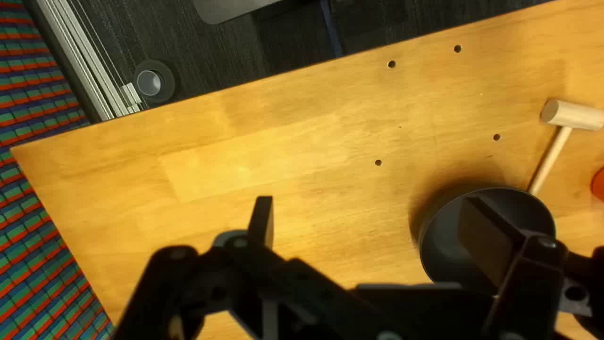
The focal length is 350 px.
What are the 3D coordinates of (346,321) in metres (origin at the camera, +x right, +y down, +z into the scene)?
(0.009, 0.032, 0.073)

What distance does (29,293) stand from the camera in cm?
68.3

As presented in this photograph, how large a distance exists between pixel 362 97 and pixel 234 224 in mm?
274

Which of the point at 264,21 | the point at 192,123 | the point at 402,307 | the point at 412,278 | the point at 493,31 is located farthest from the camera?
the point at 264,21

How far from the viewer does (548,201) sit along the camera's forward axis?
1.640 feet

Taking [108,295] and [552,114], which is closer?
[552,114]

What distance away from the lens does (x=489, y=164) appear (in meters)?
0.485

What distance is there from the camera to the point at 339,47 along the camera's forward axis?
114.0 cm

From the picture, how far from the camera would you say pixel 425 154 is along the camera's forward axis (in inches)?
19.08

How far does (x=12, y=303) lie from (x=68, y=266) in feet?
0.454

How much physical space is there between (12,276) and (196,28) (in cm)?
84.6

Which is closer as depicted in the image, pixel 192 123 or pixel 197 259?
pixel 197 259

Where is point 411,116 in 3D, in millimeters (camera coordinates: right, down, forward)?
(145, -74, 466)

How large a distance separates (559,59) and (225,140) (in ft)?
1.455

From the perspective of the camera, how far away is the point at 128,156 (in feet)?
1.663

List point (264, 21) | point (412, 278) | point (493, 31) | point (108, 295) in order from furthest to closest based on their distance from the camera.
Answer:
1. point (264, 21)
2. point (108, 295)
3. point (412, 278)
4. point (493, 31)

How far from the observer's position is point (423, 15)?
3.601ft

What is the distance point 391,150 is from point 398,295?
0.409 metres

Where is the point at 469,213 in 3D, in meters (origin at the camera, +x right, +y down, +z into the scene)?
(0.072, 0.018, 0.151)

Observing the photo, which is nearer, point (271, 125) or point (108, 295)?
point (271, 125)

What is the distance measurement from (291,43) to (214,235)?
798 mm

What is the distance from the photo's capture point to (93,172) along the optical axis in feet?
1.701

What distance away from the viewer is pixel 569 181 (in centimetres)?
48.7
